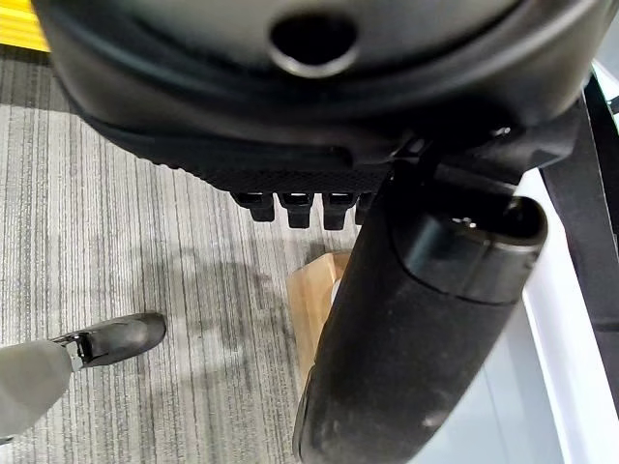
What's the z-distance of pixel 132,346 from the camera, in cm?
47.8 centimeters

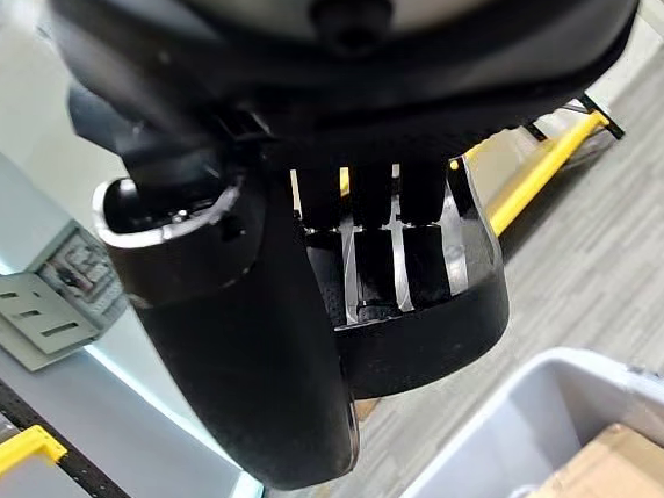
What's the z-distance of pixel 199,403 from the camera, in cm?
7.5 centimeters

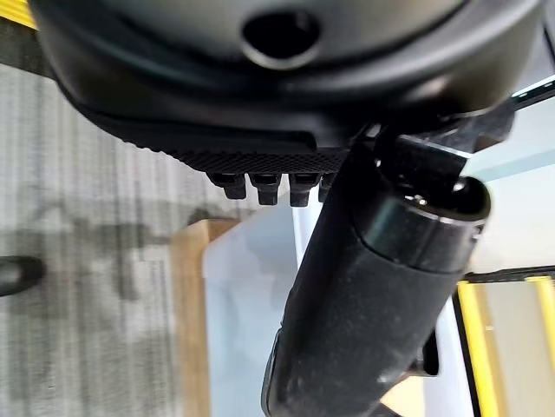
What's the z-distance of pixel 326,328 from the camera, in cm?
7.4 centimeters

